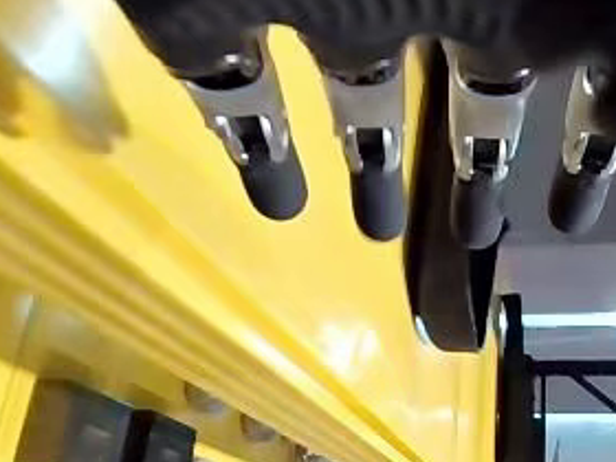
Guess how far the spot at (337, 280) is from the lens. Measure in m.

0.317 m

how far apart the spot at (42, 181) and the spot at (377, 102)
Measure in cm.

7.3 cm

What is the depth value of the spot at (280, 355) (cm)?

25.1 cm

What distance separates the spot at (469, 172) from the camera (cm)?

17.1 cm

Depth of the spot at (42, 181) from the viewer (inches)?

6.3 in

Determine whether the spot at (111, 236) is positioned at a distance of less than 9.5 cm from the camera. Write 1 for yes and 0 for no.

0

